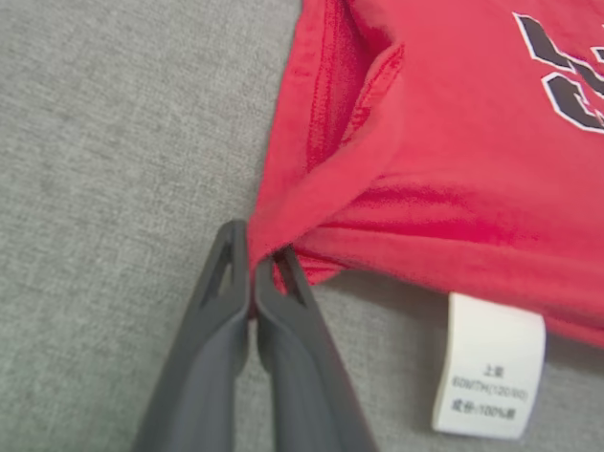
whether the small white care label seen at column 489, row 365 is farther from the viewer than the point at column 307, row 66 no
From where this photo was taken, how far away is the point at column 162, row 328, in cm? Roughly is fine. 10 centimeters
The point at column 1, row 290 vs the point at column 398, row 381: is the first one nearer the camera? yes
